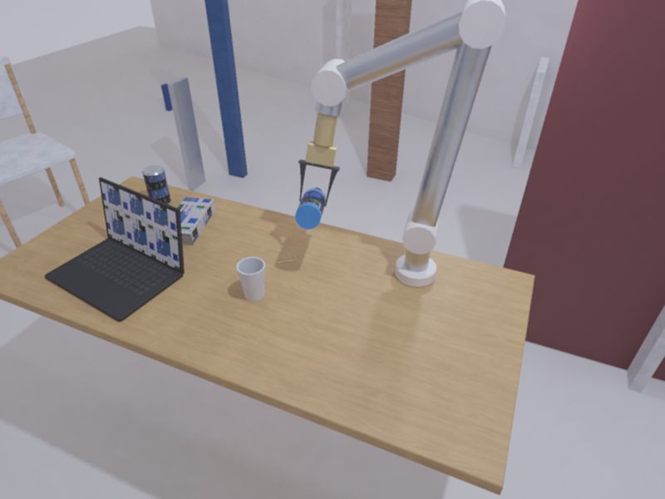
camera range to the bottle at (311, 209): 1.15 meters
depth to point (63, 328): 2.08 meters
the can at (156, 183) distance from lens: 1.51 meters
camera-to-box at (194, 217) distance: 1.44 meters
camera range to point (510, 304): 1.20 meters
